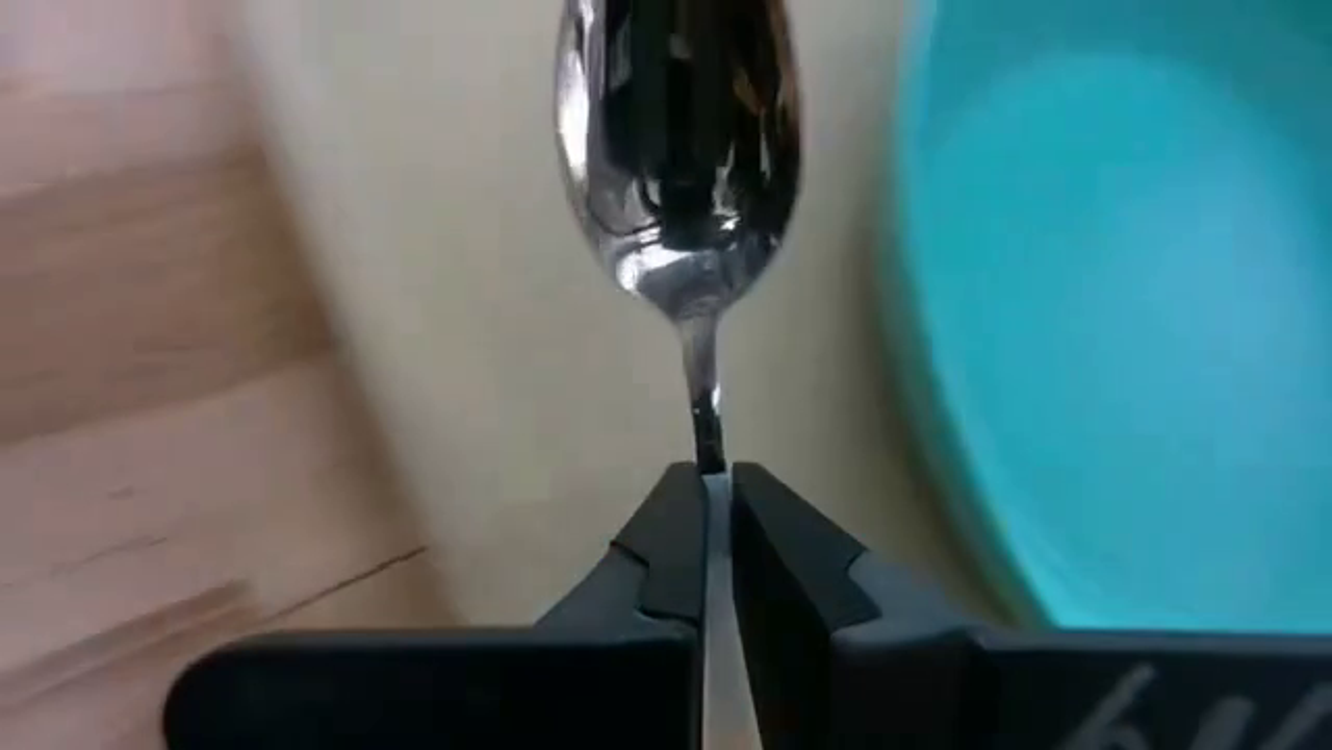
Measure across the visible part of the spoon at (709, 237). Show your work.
True size ≈ 3.2 cm
Edge pixels: (587, 237), (783, 237)
Size in the image = 783 - 587 = 196 px
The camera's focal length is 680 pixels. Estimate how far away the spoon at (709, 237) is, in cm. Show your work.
Depth = focal length × true size / size in the image = 680 × 3.2 / 196 = 11.1 cm
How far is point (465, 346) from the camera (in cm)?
13.1
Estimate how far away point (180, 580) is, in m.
0.111
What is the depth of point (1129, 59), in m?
0.201
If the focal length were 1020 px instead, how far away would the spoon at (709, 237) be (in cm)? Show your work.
Depth = focal length × true size / size in the image = 1020 × 3.2 / 196 = 16.7 cm
